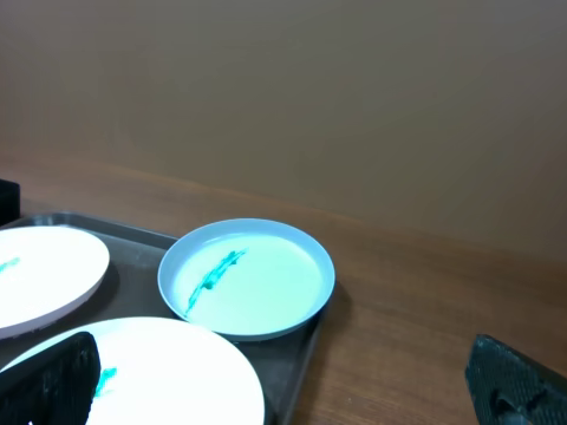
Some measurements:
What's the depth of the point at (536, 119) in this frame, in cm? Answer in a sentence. The point at (536, 119) lies at roughly 49.1 cm from the camera.
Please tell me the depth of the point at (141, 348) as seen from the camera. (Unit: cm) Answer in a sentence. Along the camera's viewing axis, the point at (141, 348) is 31.4 cm out.
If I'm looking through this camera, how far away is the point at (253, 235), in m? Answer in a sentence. Along the camera's viewing axis, the point at (253, 235) is 0.476 m out.
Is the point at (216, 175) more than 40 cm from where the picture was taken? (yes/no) yes
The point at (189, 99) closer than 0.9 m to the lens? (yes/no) yes
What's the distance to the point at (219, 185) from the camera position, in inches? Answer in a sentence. The distance between the lens and the point at (219, 185) is 27.0 in.
